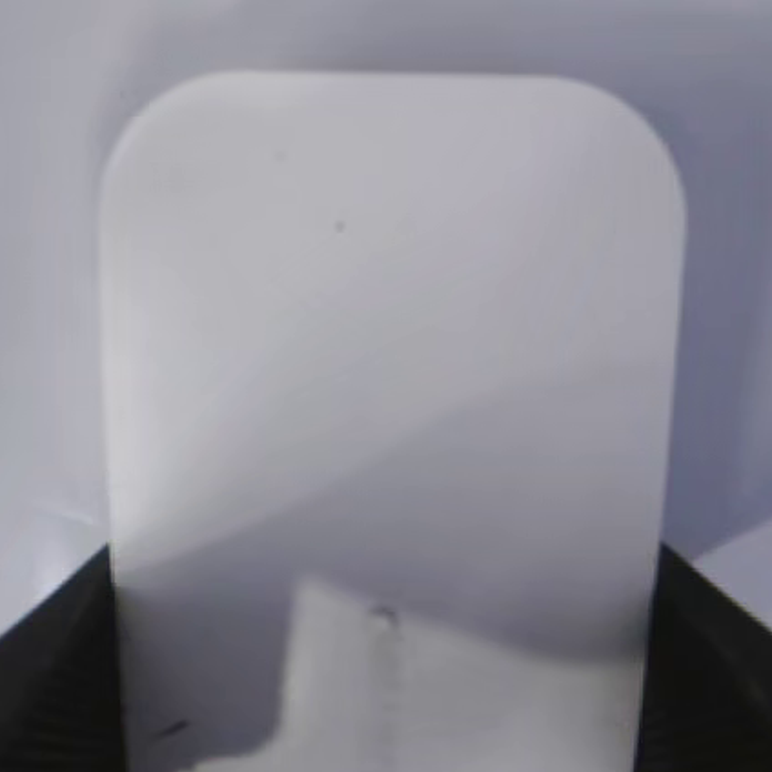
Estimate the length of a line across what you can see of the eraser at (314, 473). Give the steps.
True size ≈ 6.0 cm
Edge pixels: (108, 473), (665, 473)
Size in pixels = 665 - 108 = 557 px
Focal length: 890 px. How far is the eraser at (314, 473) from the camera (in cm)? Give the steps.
Distance = focal length × true size / size in pixels = 890 × 6.0 / 557 = 9.6 cm
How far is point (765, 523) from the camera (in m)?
0.14
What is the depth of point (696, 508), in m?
0.14
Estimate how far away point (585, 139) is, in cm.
8.8
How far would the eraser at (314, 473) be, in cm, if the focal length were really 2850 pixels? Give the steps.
Distance = focal length × true size / size in pixels = 2850 × 6.0 / 557 = 30.7 cm
